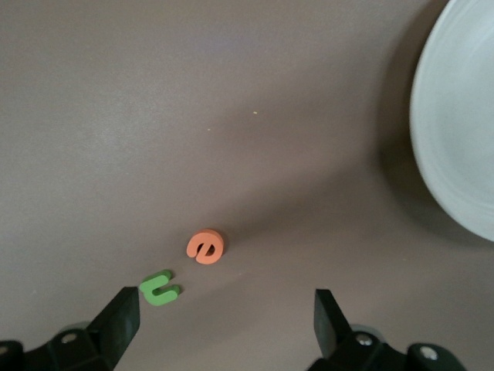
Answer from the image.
Question: Which way is the beige plate at pixel 463,131 from the gripper, left or right? Return JSON.
Answer: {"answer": "right"}

Question: How far does the hand have to reach forward to get level with the beige plate at pixel 463,131 (cm)? Return JSON.
Answer: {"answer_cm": 4.7}

Question: Vertical offset of the beige plate at pixel 463,131 w.r.t. gripper axis, gripper frame. Answer in cm. Return JSON. Count up as positive.
Answer: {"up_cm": 9.2}

